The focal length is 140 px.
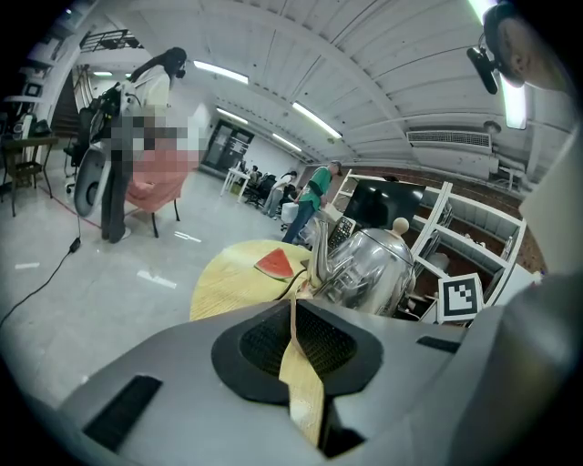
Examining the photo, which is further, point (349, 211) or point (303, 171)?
point (303, 171)

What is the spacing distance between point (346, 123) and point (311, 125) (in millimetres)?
1120

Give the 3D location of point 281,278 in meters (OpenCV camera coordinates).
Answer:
(-0.023, 0.106, 0.305)

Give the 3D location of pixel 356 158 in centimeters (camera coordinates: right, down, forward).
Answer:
(190.4, -215.7, 354.5)

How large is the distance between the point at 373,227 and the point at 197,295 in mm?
1943

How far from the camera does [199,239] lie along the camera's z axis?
1405 mm

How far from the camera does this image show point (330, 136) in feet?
10.635

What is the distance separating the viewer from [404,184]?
134.5cm

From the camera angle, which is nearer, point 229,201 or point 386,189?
point 386,189

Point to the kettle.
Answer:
(377,268)

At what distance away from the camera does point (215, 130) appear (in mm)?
4199

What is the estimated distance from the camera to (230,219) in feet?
7.667

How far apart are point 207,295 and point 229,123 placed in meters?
6.375

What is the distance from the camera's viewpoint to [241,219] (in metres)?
2.632

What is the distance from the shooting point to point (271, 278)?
303 mm

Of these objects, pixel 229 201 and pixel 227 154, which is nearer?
pixel 229 201

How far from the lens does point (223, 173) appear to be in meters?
4.639

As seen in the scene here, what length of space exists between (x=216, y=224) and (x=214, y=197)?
1442 mm
